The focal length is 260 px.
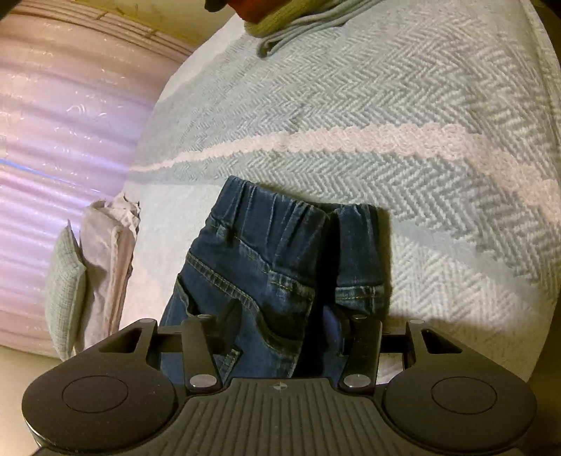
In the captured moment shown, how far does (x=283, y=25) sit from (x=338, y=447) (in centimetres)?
39.7

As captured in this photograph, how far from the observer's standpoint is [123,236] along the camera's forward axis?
0.685 meters

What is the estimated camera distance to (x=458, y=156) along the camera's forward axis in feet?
0.338

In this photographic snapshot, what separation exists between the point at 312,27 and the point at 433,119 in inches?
8.74

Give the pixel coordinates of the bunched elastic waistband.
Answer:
[291, 217]

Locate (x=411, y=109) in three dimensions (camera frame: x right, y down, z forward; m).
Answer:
(0.083, -0.079, 0.128)

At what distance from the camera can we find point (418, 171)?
12.1 cm

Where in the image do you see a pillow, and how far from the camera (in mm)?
(67, 288), 655 mm

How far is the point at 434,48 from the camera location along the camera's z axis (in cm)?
11.5

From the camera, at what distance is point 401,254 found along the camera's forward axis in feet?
0.398

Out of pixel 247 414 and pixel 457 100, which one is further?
pixel 457 100

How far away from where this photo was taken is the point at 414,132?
125mm

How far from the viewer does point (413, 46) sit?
0.422 feet

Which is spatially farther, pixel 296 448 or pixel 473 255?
pixel 473 255

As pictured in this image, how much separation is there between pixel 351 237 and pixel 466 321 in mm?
74

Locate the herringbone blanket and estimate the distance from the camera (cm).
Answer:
(421,105), 12.3 cm

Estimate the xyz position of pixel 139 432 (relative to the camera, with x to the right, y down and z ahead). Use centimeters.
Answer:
(-2.7, 3.8, 3.5)

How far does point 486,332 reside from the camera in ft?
0.267

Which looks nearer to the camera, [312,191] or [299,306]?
[299,306]

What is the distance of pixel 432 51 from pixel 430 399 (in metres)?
0.192
